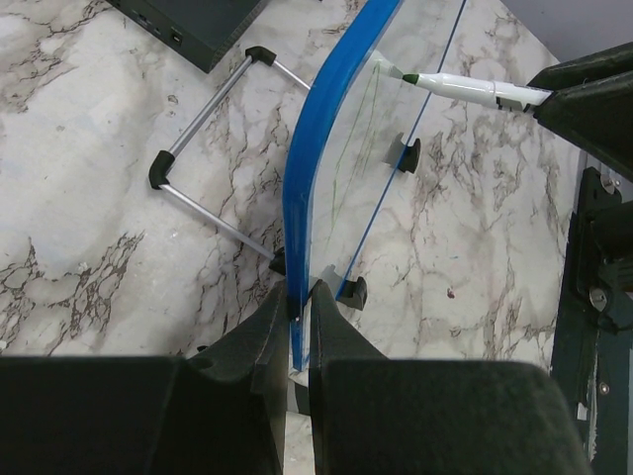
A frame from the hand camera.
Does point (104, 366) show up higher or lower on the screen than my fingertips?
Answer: In the frame, point (104, 366) appears lower than the fingertips.
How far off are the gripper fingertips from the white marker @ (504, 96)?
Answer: It's 11 cm.
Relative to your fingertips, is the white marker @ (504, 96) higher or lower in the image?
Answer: The white marker @ (504, 96) is higher in the image.
